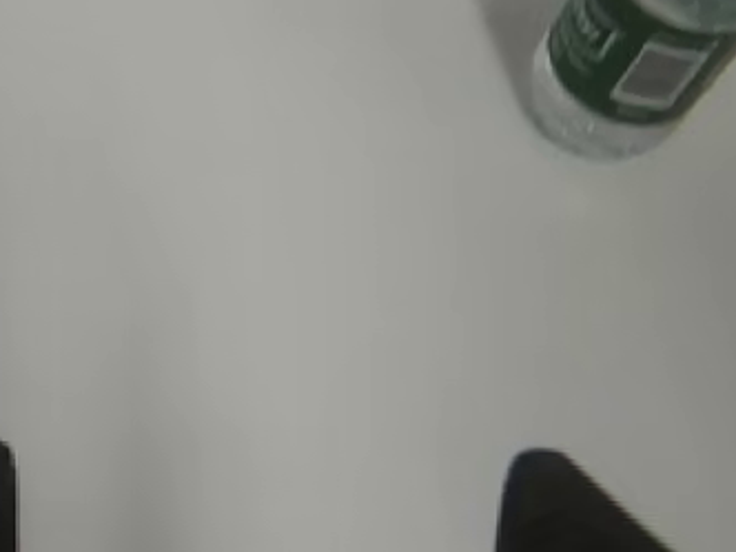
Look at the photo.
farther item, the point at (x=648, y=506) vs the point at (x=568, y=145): point at (x=568, y=145)
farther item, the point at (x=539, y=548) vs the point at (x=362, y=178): point at (x=362, y=178)
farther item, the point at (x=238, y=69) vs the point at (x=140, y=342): point at (x=238, y=69)
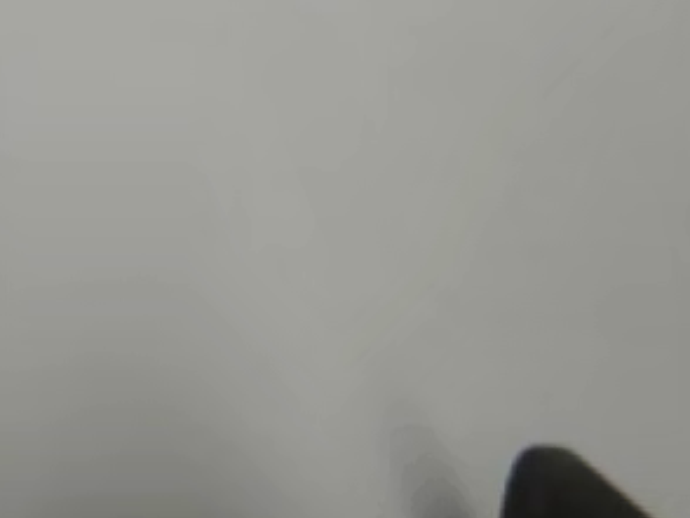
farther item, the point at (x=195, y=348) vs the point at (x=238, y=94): point at (x=238, y=94)
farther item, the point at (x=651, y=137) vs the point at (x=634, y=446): point at (x=651, y=137)
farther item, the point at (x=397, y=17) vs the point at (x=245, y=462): point at (x=397, y=17)
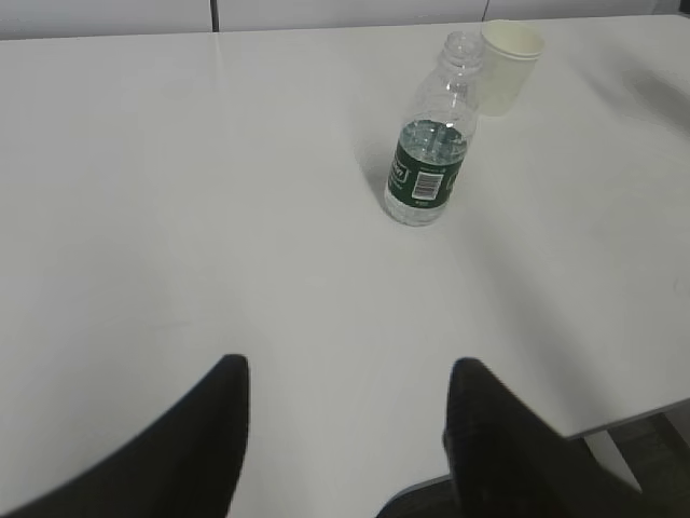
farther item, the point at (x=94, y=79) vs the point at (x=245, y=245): point at (x=94, y=79)
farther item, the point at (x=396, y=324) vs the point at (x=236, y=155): point at (x=236, y=155)
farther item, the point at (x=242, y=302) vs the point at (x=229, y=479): point at (x=242, y=302)
